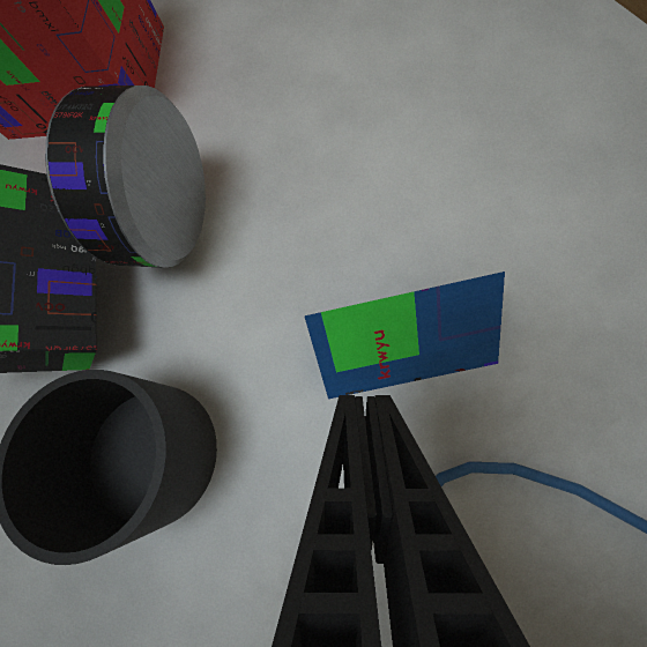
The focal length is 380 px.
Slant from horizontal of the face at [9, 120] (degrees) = 90
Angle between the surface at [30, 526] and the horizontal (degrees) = 90
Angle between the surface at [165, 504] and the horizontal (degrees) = 90
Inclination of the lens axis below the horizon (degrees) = 73
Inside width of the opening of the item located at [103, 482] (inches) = 2.5
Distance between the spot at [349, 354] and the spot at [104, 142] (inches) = 5.3
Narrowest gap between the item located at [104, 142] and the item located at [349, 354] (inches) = 3.2
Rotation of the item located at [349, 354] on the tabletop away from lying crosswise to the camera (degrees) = 11
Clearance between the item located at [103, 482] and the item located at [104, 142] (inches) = 2.2
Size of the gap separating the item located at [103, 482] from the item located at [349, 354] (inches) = 2.4
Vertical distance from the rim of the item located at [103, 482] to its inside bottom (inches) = 2.0
